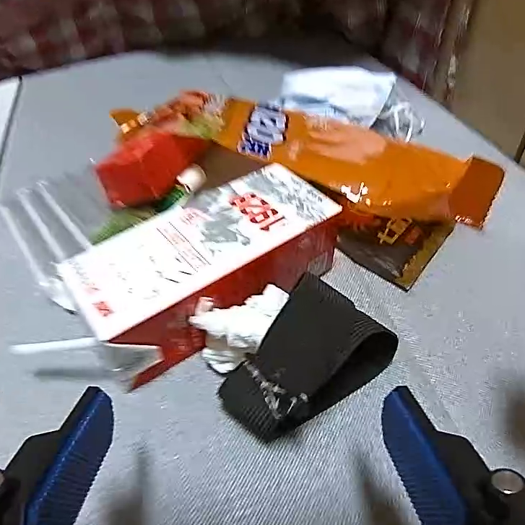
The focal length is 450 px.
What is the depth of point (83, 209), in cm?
25.0
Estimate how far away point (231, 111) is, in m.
0.266
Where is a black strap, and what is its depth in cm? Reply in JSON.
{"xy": [321, 348], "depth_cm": 14.1}
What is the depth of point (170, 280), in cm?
16.8
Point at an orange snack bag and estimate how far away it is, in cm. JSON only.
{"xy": [382, 175], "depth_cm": 22.7}
